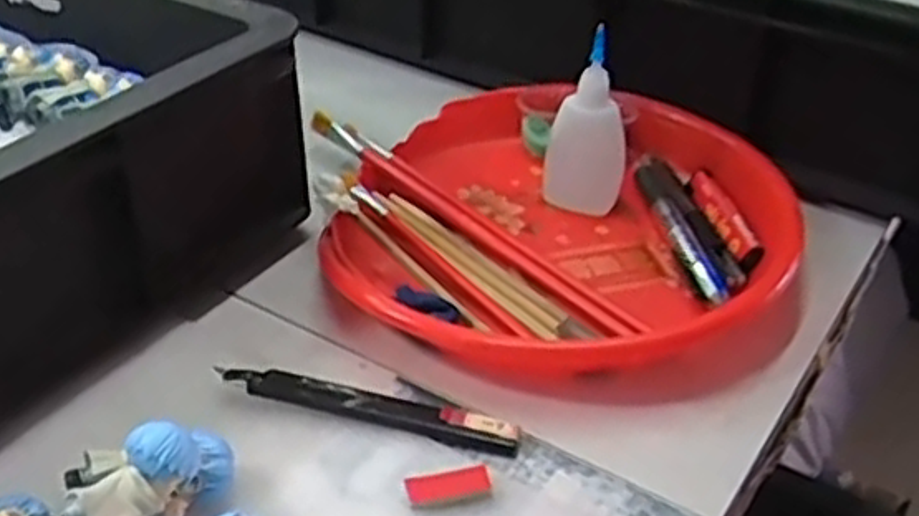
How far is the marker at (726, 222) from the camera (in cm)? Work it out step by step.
Opposite edges: (695, 173), (758, 264)
Physical size across the line of sight ~ 6.1 cm
Size in pixels = sqrt((758 - 695)**2 + (264 - 173)**2) = 111 px
Focal length ~ 990 px
Depth = focal length * physical size / size in pixels = 990 * 6.1 / 111 = 54.4 cm
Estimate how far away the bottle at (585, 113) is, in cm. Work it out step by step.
Opposite edges: (604, 24), (560, 209)
Physical size across the line of sight ~ 10.5 cm
Size in pixels = sqrt((604 - 560)**2 + (209 - 24)**2) = 190 px
Depth = focal length * physical size / size in pixels = 990 * 10.5 / 190 = 54.7 cm
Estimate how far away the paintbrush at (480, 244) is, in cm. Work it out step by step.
Opposite edges: (311, 121), (630, 335)
Physical size across the line of sight ~ 21.6 cm
Size in pixels = sqrt((630 - 311)**2 + (335 - 121)**2) = 384 px
Depth = focal length * physical size / size in pixels = 990 * 21.6 / 384 = 55.7 cm
